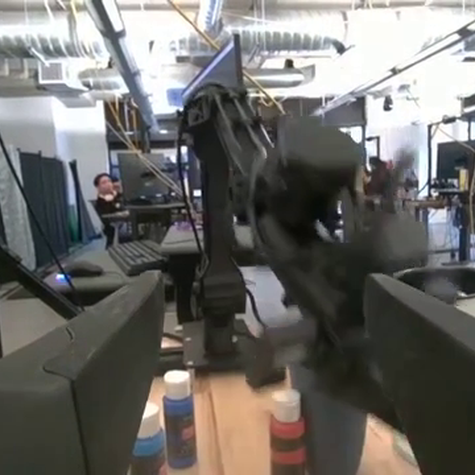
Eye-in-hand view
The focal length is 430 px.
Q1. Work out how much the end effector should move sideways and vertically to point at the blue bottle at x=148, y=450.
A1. 3.3 inches to the left; 10.0 inches down

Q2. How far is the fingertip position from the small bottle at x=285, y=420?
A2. approx. 12.9 inches

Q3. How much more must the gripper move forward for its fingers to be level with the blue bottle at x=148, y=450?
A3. approx. 7.6 inches

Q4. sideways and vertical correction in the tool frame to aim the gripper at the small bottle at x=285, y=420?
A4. 1.6 inches to the right; 9.5 inches down

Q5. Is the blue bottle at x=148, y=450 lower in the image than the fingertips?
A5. yes

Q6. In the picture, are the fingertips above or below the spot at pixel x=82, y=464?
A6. above

